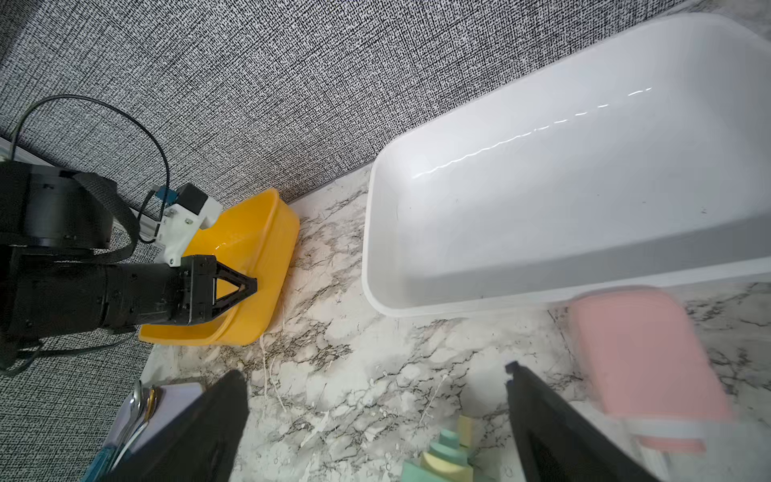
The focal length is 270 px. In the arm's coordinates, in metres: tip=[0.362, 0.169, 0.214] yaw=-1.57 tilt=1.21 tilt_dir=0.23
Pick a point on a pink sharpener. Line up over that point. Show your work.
Pink sharpener: pixel (647, 362)
Where the gripper would land: (499, 436)
Offset right in the image ≈ 0.102 m
Offset up in the image ≈ 0.023 m
Image right, in the arm's axes = (cos(yaw), sin(yaw)) = (cos(-1.57), sin(-1.57)) = (0.001, -1.000)
Image up, in the arm's axes = (-sin(yaw), cos(yaw)) = (1.000, 0.001)
Move = offset right * image right + offset up * image up = 0.102 * (0.001, -1.000) + 0.023 * (1.000, 0.001) = (0.023, -0.102) m
Goal = tip + move = (0.362, 0.169) + (0.023, -0.102) = (0.385, 0.067) m
Length of the move = sqrt(0.023^2 + (-0.102)^2) = 0.105 m
Already lined up (within 0.02 m)? 0.105 >= 0.02, so no
